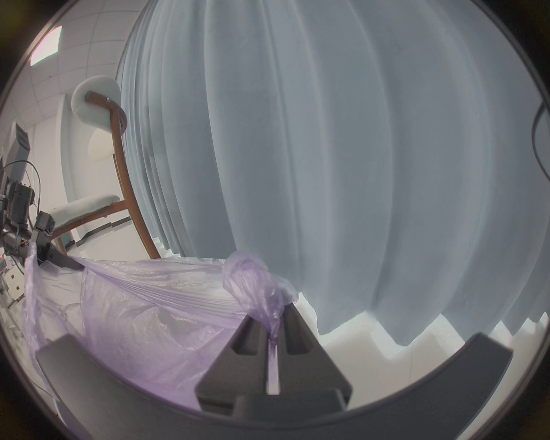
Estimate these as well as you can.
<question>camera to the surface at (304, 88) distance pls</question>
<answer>Looks like 15.7 centimetres.</answer>
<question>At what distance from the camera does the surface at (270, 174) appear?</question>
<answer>Looks like 27.7 centimetres.</answer>
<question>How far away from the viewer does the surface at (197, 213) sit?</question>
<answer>About 39.0 centimetres.</answer>
